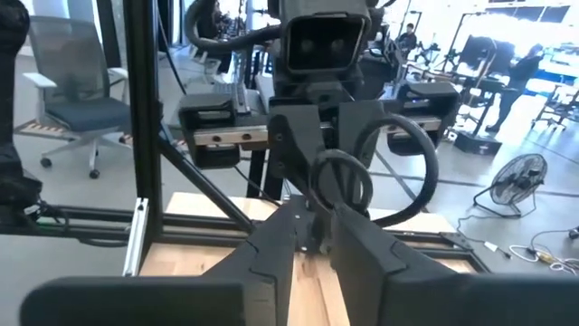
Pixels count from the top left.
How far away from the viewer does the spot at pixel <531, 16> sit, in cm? Maybe 414.9 centimeters.
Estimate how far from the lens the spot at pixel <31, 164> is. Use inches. Estimated at 86.9 inches.
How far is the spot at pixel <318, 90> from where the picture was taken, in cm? I'd say 19.4 centimeters.
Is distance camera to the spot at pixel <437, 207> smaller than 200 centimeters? No
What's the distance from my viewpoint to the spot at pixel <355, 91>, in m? 0.204 meters.
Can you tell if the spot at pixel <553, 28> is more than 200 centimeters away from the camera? Yes
